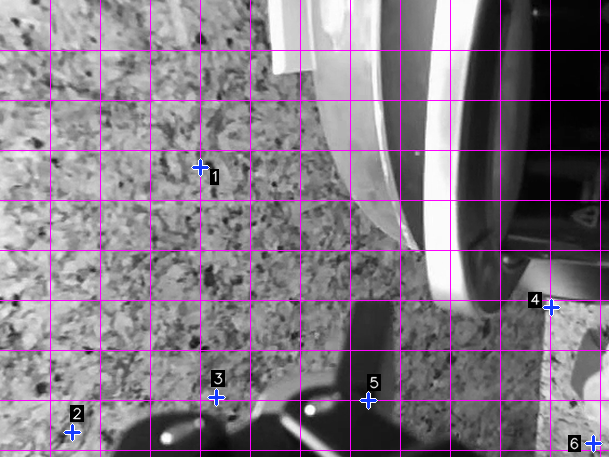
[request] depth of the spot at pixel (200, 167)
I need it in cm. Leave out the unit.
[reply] 47.1
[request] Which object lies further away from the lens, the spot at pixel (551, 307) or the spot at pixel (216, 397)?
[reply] spot at pixel (551, 307)
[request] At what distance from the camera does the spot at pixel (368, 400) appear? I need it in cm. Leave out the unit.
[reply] 12.5
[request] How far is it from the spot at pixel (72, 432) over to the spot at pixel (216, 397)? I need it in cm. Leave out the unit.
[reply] 8.7
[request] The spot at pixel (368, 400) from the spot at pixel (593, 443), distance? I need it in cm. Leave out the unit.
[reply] 64.8
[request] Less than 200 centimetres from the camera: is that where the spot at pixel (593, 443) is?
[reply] Yes.
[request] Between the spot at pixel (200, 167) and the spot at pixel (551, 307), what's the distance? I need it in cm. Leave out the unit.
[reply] 37.9
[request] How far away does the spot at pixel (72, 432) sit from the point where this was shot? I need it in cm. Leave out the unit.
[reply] 47.3
